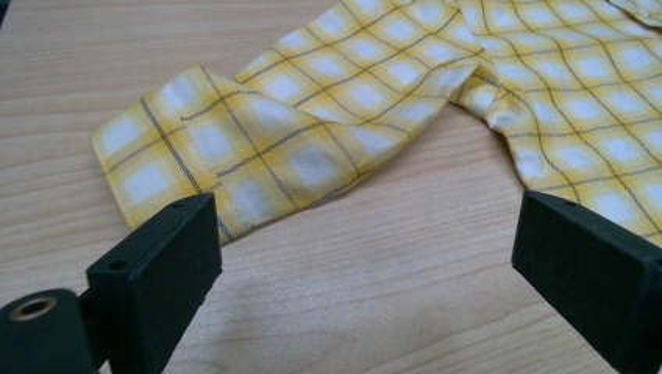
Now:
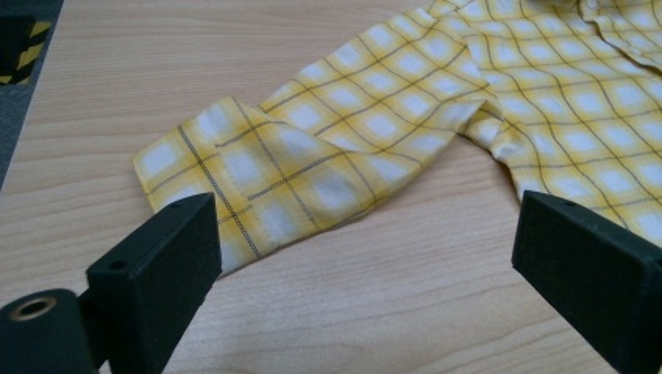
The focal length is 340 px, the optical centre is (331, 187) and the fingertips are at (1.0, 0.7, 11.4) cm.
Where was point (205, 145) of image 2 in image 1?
[169, 119]
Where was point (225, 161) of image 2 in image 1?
[191, 135]
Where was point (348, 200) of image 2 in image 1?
[329, 174]
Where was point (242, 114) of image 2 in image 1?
[211, 84]
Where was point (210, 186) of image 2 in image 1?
[174, 163]
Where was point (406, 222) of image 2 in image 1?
[394, 197]
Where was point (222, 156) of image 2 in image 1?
[188, 130]
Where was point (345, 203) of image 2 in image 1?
[325, 178]
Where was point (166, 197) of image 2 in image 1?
[126, 175]
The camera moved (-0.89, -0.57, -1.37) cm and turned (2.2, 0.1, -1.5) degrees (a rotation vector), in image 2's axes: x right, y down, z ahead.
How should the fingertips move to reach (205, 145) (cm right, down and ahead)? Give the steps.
Same point in image 1: (169, 119)
Lens distortion: small
Corrected for the turn = (169, 119) rotated by (-2.2, -0.1, 1.5) degrees = (171, 128)
Parallax in x = 171 - 205 = -34 px
Pixels from centre = 171 - 331 = -160 px
Depth = (focal length · move right - pixels from centre · move ahead) / parallax = (340 · (-0.89) - (-160) · (-1.37)) / (-34) = (-302.6 - 219.2) / (-34) = -521.8 / (-34) = 15.3 cm
Right of the camera = (x - centre x) · depth / focal length = (205 - 331) · 15.3 / 340 = -5.7 cm
Down from the camera = (y - centre y) · depth / focal length = (145 - 187) · 15.3 / 340 = -1.9 cm
Offset = (right, down, depth) - fingertips = (-5.7, -1.9, 15.3) - (1.0, 0.7, 11.4) = (-6.7, -2.6, 3.9) cm
Between the fingers? no
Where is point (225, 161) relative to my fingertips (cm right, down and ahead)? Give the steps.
Same point in image 1: (191, 135)
Lens distortion: small
Corrected for the turn = (191, 135) rotated by (-2.2, -0.1, 1.5) degrees = (192, 145)
Parallax in x = 192 - 225 = -33 px
Pixels from centre = 192 - 331 = -139 px
Depth = (focal length · move right - pixels from centre · move ahead) / parallax = (340 · (-0.89) - (-139) · (-1.37)) / (-33) = (-302.6 - 190.43) / (-33) = -493.03 / (-33) = 14.9 cm
Right of the camera = (x - centre x) · depth / focal length = (225 - 331) · 14.9 / 340 = -4.6 cm
Down from the camera = (y - centre y) · depth / focal length = (161 - 187) · 14.9 / 340 = -1.1 cm
Offset = (right, down, depth) - fingertips = (-4.6, -1.1, 14.9) - (1.0, 0.7, 11.4) = (-5.6, -1.8, 3.5) cm
Between the fingers? no
